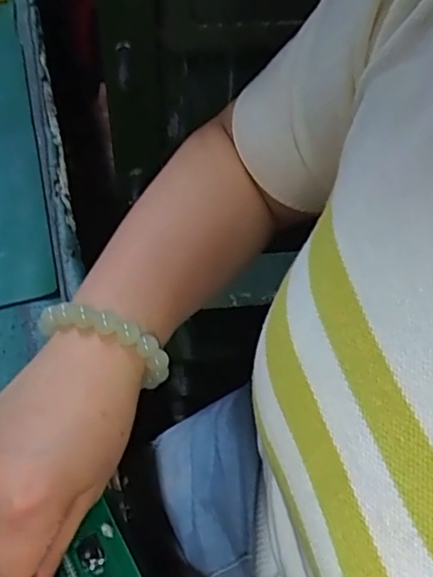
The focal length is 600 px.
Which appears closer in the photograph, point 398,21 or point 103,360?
point 398,21

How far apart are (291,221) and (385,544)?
251mm

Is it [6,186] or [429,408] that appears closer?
[429,408]

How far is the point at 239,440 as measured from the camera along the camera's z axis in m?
0.541

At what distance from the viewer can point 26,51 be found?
0.608 meters

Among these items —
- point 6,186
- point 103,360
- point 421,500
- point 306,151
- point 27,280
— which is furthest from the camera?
point 6,186

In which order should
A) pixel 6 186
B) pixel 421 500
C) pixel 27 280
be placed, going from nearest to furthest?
1. pixel 421 500
2. pixel 27 280
3. pixel 6 186

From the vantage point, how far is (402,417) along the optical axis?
8.49 inches

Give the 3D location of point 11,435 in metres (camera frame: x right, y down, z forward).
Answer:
(-0.093, 0.067, 0.269)

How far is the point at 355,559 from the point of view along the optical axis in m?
0.218

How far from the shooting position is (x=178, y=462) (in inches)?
22.57

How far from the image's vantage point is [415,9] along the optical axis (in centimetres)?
23.2

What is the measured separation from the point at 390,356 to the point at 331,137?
134 millimetres

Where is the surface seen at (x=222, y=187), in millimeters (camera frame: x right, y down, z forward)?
(3, -60, 360)

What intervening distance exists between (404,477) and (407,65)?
6.13 inches

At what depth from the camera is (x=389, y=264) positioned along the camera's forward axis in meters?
0.232

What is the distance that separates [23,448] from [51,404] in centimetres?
2.5

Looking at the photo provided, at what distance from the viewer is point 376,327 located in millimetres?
231

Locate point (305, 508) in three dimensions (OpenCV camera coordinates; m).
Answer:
(0.036, 0.091, 0.246)

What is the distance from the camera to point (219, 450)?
53.8 centimetres

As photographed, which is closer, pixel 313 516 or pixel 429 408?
pixel 429 408

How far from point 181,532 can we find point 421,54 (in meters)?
0.446

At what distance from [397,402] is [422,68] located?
0.416 feet
